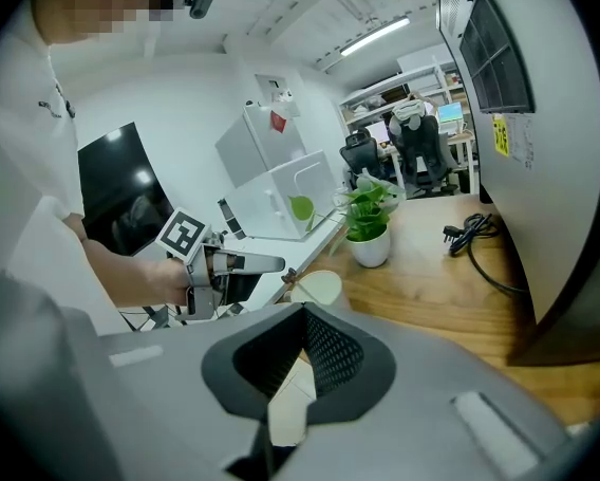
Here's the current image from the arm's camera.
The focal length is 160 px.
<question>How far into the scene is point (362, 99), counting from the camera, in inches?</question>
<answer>Approx. 93.0 in.</answer>
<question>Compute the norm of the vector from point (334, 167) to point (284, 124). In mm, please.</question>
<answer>Approx. 1415 mm.</answer>
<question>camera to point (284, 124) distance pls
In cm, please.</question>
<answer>Approx. 107.5 cm.</answer>
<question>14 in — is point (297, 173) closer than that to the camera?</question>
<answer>No.</answer>
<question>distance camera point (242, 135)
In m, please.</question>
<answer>Approx. 0.982 m.</answer>
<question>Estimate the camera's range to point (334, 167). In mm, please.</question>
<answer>Approx. 2306 mm.</answer>
